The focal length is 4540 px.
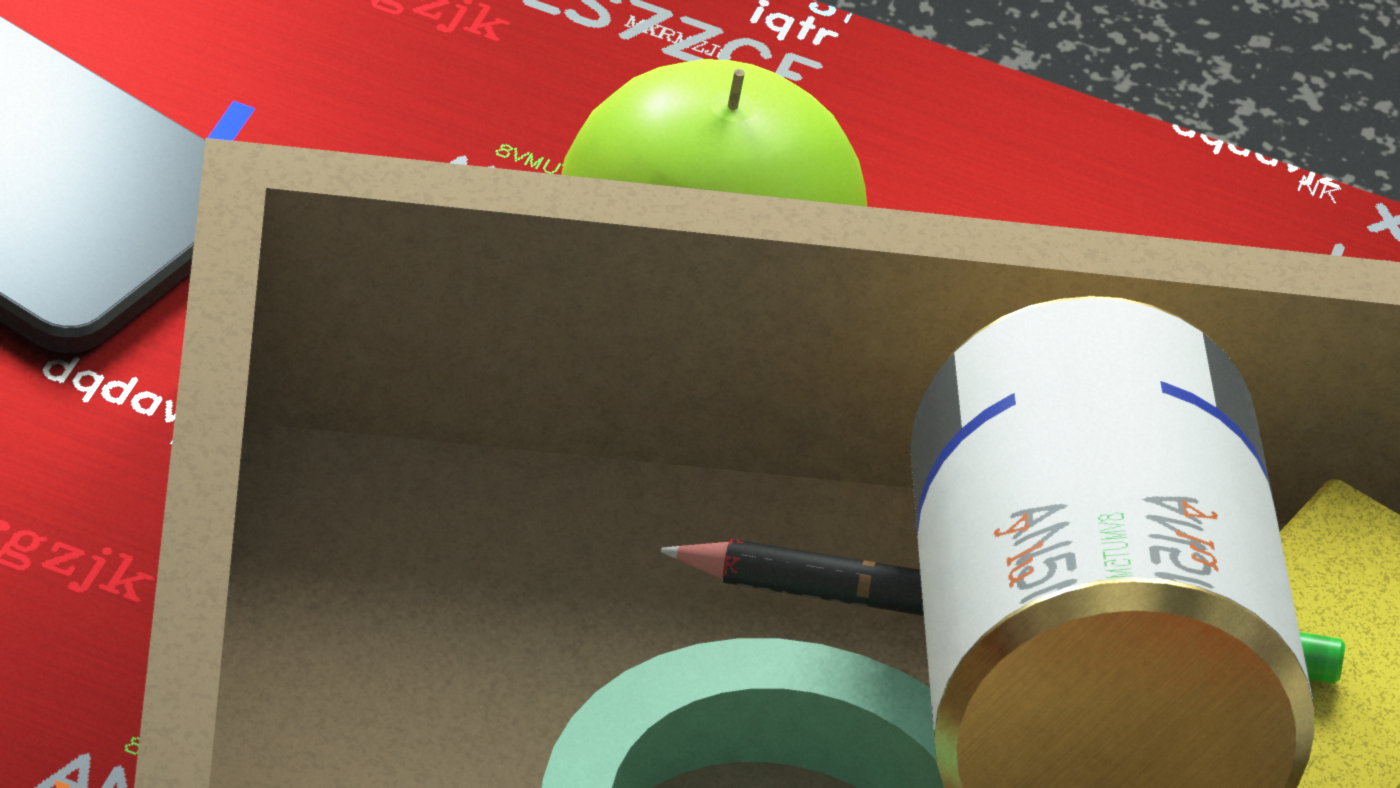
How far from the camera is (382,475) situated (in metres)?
1.016

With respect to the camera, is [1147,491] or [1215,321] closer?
[1147,491]

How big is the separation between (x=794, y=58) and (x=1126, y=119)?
0.280 feet

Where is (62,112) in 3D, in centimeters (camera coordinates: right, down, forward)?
(-15.1, -6.7, 107.8)

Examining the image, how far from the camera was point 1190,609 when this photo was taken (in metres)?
0.864

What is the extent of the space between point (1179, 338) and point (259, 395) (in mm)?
211

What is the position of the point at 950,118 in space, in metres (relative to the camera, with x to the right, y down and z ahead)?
(0.063, -0.069, 1.136)

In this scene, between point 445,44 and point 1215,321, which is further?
point 445,44

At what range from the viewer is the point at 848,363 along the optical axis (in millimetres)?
1009

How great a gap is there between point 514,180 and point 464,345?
4.3cm

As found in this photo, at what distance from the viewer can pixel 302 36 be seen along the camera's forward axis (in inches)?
44.19

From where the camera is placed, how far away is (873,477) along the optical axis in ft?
3.396

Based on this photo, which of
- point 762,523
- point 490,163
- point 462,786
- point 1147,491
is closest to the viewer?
point 1147,491

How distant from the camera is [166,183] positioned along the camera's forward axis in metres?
1.066

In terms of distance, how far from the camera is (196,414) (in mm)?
921

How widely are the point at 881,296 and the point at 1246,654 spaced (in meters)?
0.159

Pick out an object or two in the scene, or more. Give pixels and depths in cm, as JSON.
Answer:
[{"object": "can", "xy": [1103, 560], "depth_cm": 87.0}]

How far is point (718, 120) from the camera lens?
1.022 m
